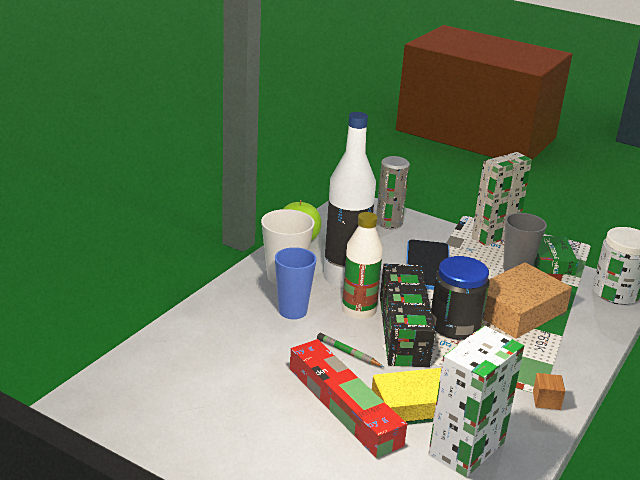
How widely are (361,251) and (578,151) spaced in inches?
105.15

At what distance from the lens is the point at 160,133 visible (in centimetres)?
377.1

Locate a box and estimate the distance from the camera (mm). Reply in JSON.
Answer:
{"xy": [500, 195], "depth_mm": 1676}

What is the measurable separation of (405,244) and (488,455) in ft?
1.875

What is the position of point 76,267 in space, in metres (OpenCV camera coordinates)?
(-0.756, 0.085, 2.829)

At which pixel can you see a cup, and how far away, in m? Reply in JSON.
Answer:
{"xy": [294, 281], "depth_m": 1.428}

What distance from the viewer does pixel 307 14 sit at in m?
5.442

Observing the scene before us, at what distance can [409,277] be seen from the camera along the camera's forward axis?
1.474m

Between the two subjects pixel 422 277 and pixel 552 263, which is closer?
pixel 422 277

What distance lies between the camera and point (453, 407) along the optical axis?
115.2cm

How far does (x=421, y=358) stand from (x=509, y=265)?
0.341 m

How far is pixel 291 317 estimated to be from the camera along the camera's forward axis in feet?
4.822

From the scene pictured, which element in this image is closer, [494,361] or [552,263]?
[494,361]

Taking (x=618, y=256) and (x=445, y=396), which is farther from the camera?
(x=618, y=256)

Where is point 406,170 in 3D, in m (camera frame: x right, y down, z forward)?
(0.161, -0.130, 1.700)

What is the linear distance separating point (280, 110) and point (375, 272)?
271.0 cm

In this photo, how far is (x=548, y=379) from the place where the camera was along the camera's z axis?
4.302 feet

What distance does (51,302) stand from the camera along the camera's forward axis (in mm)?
2655

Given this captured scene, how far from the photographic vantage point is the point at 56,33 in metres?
4.849
